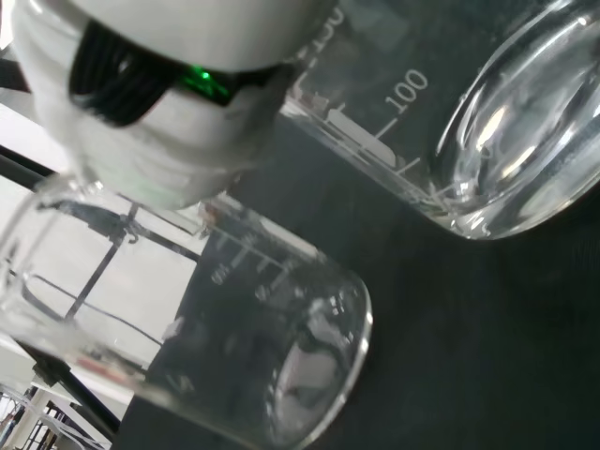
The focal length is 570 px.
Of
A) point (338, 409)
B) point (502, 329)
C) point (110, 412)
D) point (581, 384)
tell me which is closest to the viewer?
point (581, 384)

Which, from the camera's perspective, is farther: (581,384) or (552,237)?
(552,237)

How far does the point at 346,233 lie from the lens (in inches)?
9.06

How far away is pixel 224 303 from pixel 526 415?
0.280 ft

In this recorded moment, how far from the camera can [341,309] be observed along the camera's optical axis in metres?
0.177

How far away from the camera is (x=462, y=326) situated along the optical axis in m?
0.134

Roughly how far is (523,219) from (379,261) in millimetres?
65

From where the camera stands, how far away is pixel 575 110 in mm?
120

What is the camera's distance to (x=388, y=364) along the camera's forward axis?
0.154m

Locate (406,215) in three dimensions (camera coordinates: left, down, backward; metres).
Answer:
(-0.035, -0.003, -0.191)

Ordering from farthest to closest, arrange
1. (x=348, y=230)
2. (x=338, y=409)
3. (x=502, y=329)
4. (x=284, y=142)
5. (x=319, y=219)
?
(x=284, y=142) > (x=319, y=219) > (x=348, y=230) > (x=338, y=409) > (x=502, y=329)

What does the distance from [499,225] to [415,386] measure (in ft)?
0.144

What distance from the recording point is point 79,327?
0.148 meters

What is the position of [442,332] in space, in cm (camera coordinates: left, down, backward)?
(-3.4, 2.6, -14.0)

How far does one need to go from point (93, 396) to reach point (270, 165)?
1.095 ft

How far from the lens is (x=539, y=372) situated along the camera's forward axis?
108 millimetres

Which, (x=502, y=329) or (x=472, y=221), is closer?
(x=502, y=329)

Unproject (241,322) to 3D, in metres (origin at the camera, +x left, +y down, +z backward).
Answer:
(0.017, 0.028, -0.164)

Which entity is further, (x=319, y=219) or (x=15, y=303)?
(x=319, y=219)

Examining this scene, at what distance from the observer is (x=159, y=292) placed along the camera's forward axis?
15.3cm

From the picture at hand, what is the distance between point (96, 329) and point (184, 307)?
0.023 metres

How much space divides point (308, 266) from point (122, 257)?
5.8 cm

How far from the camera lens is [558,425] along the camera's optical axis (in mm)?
98
